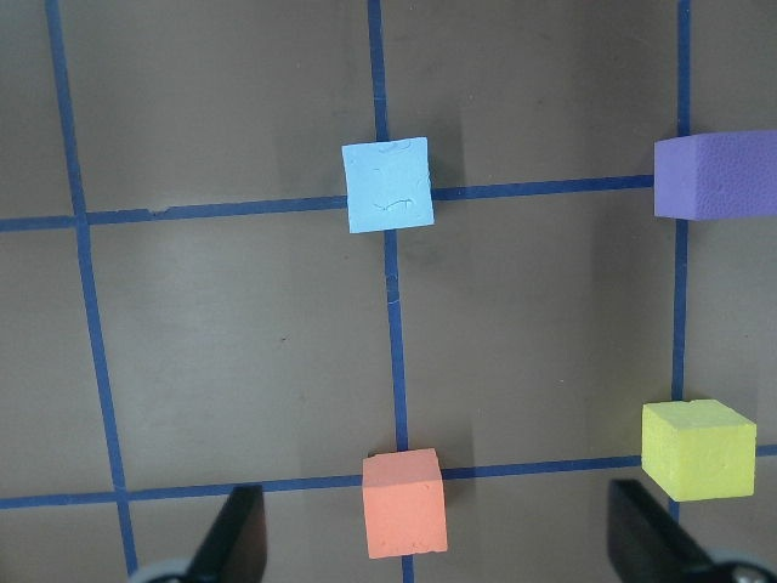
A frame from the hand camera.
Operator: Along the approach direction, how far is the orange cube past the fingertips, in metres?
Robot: 0.258 meters
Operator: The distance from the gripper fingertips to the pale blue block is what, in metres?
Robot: 0.270 meters
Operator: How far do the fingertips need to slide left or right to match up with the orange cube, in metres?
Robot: left: 0.004 meters
